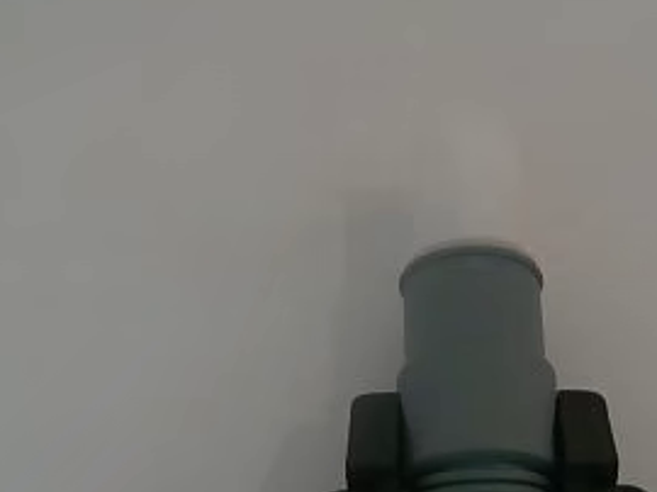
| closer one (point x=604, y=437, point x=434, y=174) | point x=604, y=437 |
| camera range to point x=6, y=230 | 18.3 centimeters |
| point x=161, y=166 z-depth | 19.2 centimeters |
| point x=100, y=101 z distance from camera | 20.1 centimeters |
